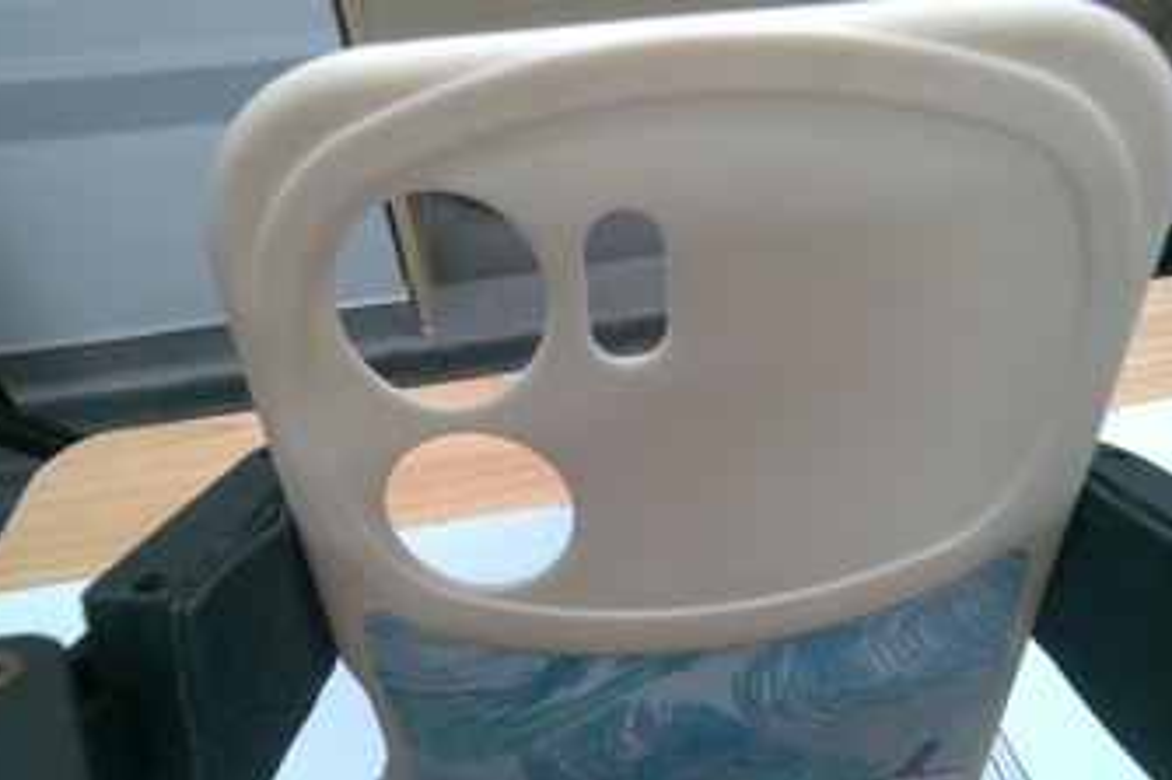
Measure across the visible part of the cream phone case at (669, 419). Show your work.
Actual span ≈ 7.4 cm
Opposite edges: (264, 419), (1100, 419)
Span in pixels = 1100 - 264 = 836 px
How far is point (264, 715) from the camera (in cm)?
7.1
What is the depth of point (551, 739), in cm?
7.8
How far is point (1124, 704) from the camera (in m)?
0.08
